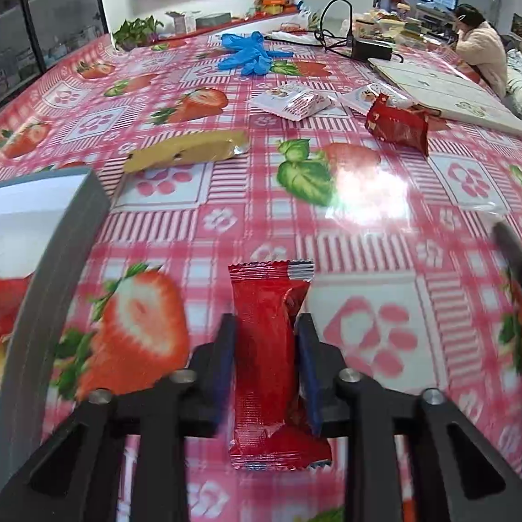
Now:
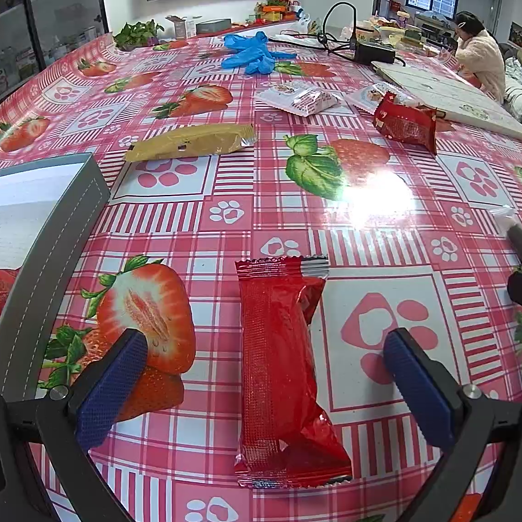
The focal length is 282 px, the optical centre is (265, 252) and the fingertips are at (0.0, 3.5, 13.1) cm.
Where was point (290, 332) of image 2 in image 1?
[276, 331]
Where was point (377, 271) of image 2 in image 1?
[361, 276]
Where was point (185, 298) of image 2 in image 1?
[181, 302]
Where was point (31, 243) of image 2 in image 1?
[40, 255]
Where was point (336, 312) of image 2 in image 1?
[320, 314]
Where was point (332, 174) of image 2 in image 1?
[322, 180]
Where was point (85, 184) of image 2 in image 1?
[87, 198]
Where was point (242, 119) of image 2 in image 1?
[237, 124]
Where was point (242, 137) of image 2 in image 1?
[235, 145]
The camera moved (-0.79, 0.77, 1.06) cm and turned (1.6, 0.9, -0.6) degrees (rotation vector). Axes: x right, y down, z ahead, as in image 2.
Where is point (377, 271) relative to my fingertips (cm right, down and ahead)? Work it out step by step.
In image 1: (361, 276)
Lens distortion: too large to triangulate
Depth ~ 13.4 cm
Right of the camera ~ 5.7 cm
Down from the camera ~ 1.0 cm
Offset = (right, down, depth) - fingertips = (5.7, 1.0, 13.4) - (0.0, 3.5, 13.1) = (5.7, -2.5, 0.3) cm
Is that point where the fingertips would close? no
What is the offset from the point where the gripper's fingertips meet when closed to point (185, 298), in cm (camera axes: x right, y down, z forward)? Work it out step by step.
In image 1: (181, 302)
Lens distortion: small
Without the rotation = (181, 302) rotated by (-1.6, -0.9, 0.6) degrees = (175, 310)
Shift in y = 310 - 298 = 12 px
Pixels from centre = 310 - 252 = 58 px
Depth = (focal length * move down - pixels from centre * move ahead) / shift = (282 * 0.77 - 58 * 1.06) / 12 = (217.14 - 61.48) / 12 = 155.66 / 12 = 13.0 cm
Right of the camera = (x - centre x) * depth / focal length = (185 - 265) * 13.0 / 282 = -3.7 cm
Down from the camera = (y - centre y) * depth / focal length = (298 - 252) * 13.0 / 282 = 2.1 cm
Offset = (right, down, depth) - fingertips = (-3.7, 2.1, 13.0) - (0.0, 3.5, 13.1) = (-3.7, -1.4, -0.1) cm
Is that point where the fingertips would close? maybe
